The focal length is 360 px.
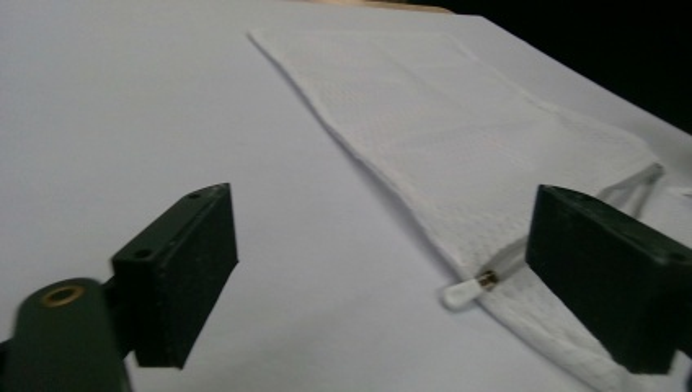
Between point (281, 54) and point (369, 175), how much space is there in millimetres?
175

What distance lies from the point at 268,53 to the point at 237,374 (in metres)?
0.288

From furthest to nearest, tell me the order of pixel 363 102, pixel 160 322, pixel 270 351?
1. pixel 363 102
2. pixel 270 351
3. pixel 160 322

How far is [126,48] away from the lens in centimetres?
28.8

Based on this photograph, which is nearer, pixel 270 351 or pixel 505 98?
pixel 270 351

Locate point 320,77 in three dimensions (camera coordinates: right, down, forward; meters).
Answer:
(-0.024, -0.110, 0.327)

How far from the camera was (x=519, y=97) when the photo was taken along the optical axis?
405 millimetres

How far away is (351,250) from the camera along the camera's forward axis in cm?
19.7

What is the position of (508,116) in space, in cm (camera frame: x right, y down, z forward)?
(16.6, -8.2, 36.2)

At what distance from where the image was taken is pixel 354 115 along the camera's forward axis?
0.968 feet

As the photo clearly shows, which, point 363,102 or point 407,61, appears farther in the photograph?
point 407,61

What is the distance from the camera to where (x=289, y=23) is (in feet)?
1.316

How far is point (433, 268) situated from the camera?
0.200 meters

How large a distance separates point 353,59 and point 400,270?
0.256 metres

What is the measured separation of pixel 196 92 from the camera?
10.52 inches

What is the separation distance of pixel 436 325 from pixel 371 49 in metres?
0.324

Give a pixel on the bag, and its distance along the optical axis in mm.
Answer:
(456,139), 305 mm

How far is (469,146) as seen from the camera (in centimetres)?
30.2
